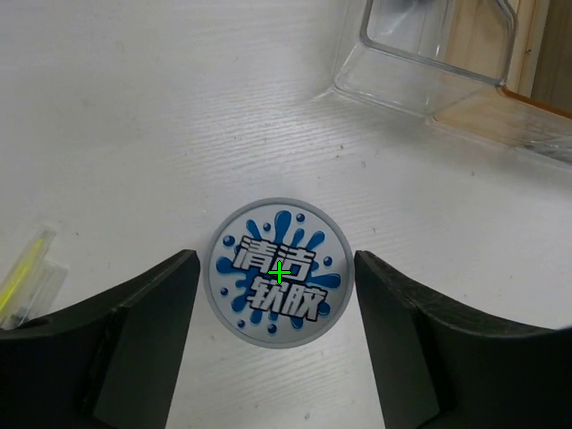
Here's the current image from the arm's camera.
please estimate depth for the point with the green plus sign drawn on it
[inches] 5.8 inches
